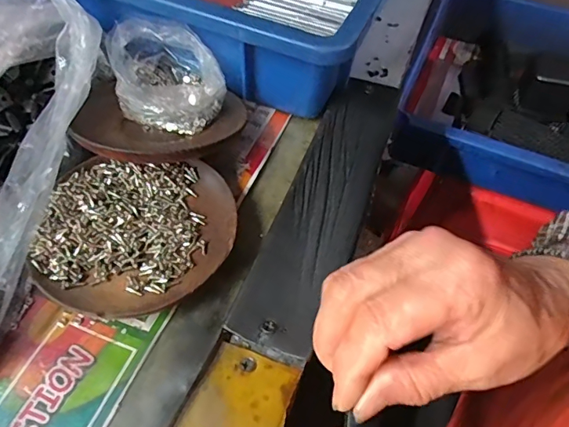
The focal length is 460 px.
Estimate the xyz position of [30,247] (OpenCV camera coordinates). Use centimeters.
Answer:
(-13.8, 1.9, 25.0)

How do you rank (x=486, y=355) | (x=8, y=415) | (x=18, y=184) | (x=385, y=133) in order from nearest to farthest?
(x=486, y=355)
(x=8, y=415)
(x=18, y=184)
(x=385, y=133)

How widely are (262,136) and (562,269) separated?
0.672ft

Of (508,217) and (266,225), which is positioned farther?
(508,217)

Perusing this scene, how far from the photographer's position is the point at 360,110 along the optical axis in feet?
1.131

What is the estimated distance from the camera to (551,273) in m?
0.221

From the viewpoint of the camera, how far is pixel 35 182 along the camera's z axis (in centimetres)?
25.3

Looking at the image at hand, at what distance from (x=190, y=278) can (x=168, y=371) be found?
4.8 centimetres

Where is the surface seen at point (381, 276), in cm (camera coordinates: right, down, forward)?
(4.0, 2.6, 18.9)

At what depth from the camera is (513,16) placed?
603 millimetres

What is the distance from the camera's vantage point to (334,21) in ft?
1.222

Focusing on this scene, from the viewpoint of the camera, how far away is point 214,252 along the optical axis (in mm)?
260

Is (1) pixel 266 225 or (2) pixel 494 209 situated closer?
(1) pixel 266 225

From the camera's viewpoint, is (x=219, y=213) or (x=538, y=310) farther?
(x=219, y=213)

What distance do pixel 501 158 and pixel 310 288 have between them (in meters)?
0.278

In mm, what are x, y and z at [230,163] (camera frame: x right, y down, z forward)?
(-37, -34, 314)

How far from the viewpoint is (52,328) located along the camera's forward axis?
0.244 m

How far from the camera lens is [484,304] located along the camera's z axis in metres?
0.174

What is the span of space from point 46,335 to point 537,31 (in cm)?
66.9

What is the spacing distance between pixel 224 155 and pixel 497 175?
298 mm

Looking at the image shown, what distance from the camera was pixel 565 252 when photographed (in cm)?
23.8

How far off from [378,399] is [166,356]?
108mm

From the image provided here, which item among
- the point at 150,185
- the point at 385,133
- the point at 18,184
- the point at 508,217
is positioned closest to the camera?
the point at 18,184
